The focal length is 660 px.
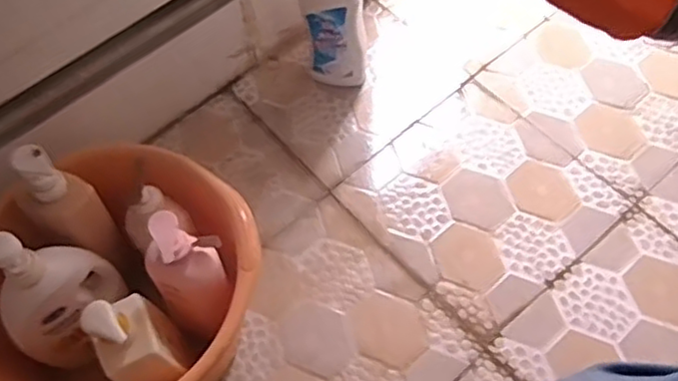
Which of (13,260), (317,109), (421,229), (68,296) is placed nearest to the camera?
(13,260)

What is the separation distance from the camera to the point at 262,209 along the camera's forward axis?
0.976m

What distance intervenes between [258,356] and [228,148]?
33.2 cm

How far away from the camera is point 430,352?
87.2cm

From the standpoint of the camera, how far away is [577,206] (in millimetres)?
967

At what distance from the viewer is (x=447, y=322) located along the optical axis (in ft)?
2.918

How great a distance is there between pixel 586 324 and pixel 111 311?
605 millimetres

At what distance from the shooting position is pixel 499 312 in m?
0.896

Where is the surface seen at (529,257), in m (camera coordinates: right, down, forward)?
(0.262, 0.092, 0.932)

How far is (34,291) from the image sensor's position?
69.8 cm

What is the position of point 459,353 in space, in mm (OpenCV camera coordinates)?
(154, 210, 871)

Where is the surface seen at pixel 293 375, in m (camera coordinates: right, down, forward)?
(-0.060, 0.237, 0.854)

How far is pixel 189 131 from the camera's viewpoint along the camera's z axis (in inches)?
41.14

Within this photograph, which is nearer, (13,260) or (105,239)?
(13,260)

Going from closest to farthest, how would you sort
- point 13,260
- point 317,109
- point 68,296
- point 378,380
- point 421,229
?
point 13,260 → point 68,296 → point 378,380 → point 421,229 → point 317,109

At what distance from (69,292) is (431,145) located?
22.00 inches

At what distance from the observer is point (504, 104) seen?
1060mm

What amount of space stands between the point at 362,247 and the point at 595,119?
42.8cm

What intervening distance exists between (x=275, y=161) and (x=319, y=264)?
0.601ft

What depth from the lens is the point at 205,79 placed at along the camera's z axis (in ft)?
3.459

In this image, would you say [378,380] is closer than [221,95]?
Yes

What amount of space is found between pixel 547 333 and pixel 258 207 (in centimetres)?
43.3

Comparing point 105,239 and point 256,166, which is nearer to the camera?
point 105,239
